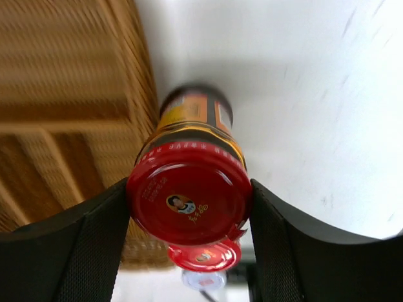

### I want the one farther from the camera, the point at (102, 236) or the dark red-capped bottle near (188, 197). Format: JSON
{"result": "dark red-capped bottle near (188, 197)"}

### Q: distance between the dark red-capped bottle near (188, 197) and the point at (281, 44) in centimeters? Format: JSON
{"result_cm": 18.5}

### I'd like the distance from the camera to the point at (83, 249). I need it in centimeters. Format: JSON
{"result_cm": 8.2}

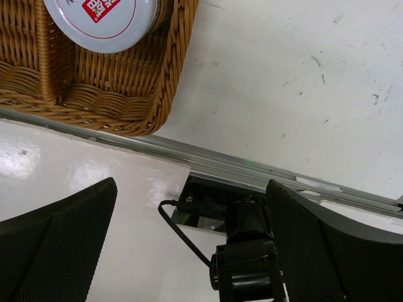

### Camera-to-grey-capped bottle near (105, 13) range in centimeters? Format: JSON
{"result_cm": 14.1}

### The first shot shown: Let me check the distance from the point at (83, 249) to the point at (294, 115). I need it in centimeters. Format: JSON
{"result_cm": 25.8}

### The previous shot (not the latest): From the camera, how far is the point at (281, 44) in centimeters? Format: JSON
{"result_cm": 23.7}

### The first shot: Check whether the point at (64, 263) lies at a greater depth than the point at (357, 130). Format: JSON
{"result": false}

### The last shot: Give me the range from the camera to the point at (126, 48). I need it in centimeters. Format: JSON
{"result_cm": 15.1}

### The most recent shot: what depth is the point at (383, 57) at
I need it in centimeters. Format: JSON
{"result_cm": 25.3}

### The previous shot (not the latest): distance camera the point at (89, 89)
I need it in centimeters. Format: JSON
{"result_cm": 26.4}

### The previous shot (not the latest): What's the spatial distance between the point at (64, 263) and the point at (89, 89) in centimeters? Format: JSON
{"result_cm": 23.0}

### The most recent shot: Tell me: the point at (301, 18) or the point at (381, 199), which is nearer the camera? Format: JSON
{"result": "point at (301, 18)"}

